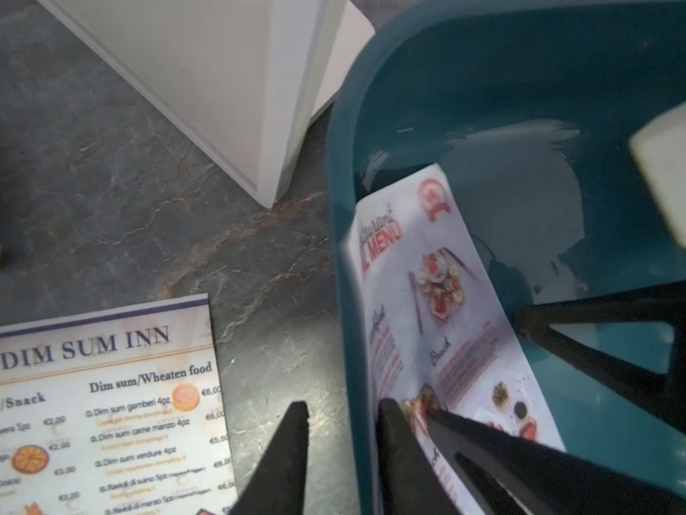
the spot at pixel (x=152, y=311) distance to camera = 14.8 cm
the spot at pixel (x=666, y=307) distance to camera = 10.7 cm
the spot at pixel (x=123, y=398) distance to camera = 14.7 cm
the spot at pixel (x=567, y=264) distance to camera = 17.6 cm
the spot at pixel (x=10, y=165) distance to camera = 13.7 cm
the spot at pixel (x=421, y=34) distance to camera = 9.0 cm
